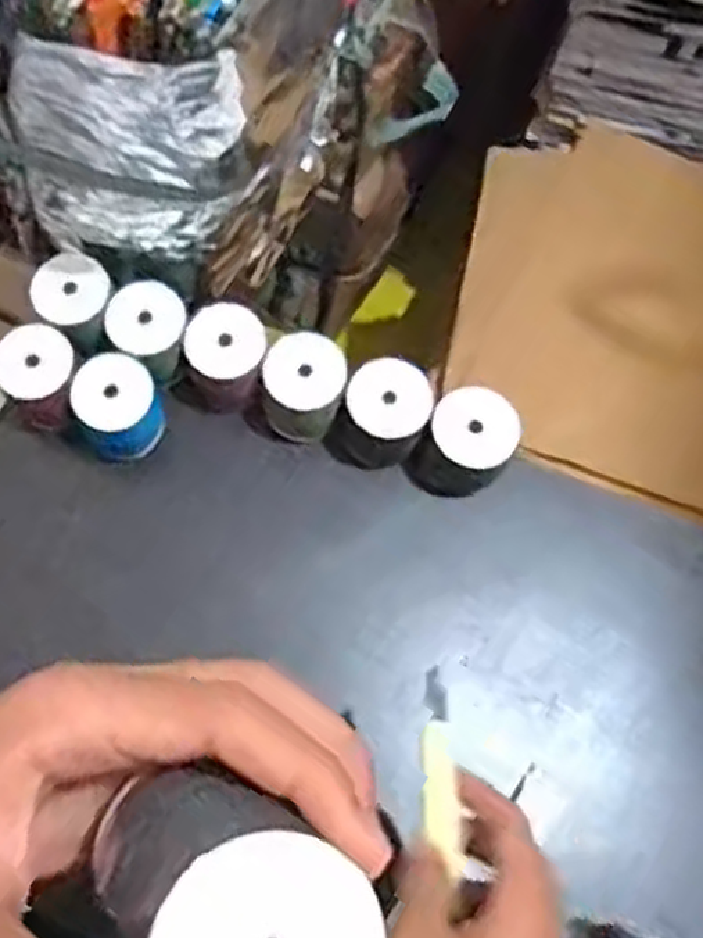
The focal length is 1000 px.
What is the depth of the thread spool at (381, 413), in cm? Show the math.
Endpoints: (404, 359), (364, 469)
True size ≈ 8.2 cm
Size in the image = sqrt((404 - 364)^2 + (469 - 359)^2) = 117 px
Depth = focal length * true size / size in the image = 1000 * 8.2 / 117 = 70.1 cm
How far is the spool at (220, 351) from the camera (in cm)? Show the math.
Endpoints: (223, 302), (224, 413)
True size ≈ 8.1 cm
Size in the image = sqrt((224 - 223)^2 + (413 - 302)^2) = 111 px
Depth = focal length * true size / size in the image = 1000 * 8.1 / 111 = 73.0 cm
